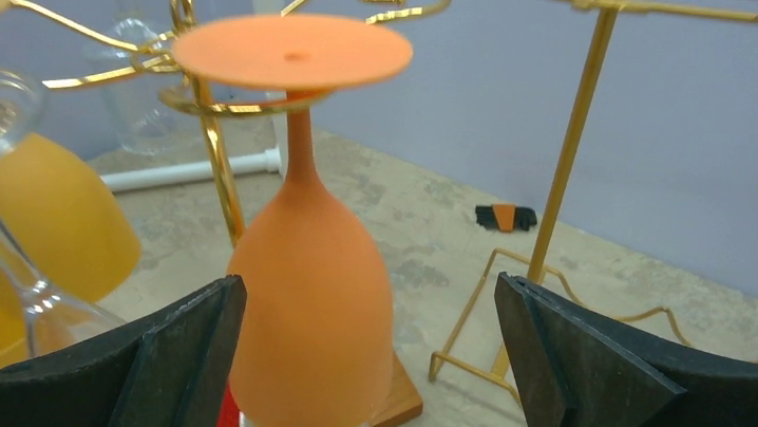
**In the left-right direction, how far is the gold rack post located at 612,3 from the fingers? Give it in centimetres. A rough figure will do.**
Right by 12 cm.

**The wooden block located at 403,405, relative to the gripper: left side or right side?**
Right.

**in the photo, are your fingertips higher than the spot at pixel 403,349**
Yes.

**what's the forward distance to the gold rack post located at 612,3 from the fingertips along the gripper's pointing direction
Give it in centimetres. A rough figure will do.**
~14 cm.

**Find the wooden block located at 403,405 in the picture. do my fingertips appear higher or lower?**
Higher.

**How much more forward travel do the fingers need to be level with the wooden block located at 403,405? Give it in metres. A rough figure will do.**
~0.05 m.

